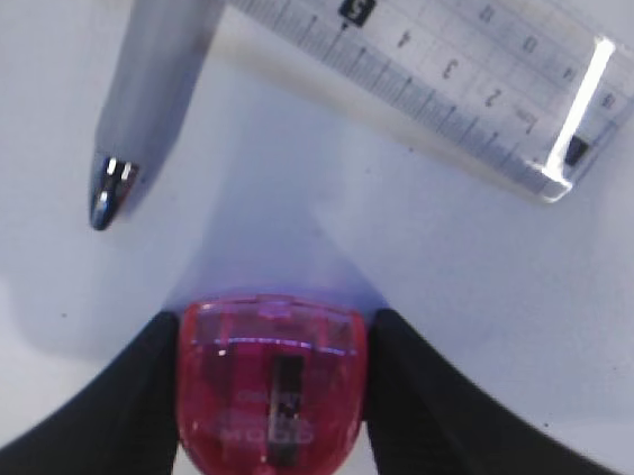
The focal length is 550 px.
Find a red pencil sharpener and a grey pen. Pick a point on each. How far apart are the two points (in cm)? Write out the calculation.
Red pencil sharpener: at (269, 395), depth ~ 10.2 cm
Grey pen: at (157, 64), depth ~ 9.5 cm
Offset across the image ~ 6.2 cm
Depth offset = 10.2 - 9.5 = 0.7 cm
Distance = sqrt(offset across the image**2 + depth offset**2) = sqrt(6.2**2 + 0.7**2) = 6.2 cm
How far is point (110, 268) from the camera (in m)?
0.116
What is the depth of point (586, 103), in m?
0.101
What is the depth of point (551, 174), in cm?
10.6
